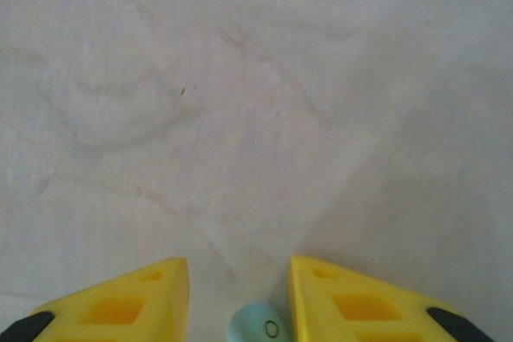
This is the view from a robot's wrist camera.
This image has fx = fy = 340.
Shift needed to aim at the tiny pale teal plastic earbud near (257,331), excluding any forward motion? right 0.5 cm, then down 1.1 cm
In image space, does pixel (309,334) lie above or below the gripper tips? below
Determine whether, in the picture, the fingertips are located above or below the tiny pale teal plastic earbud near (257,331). above
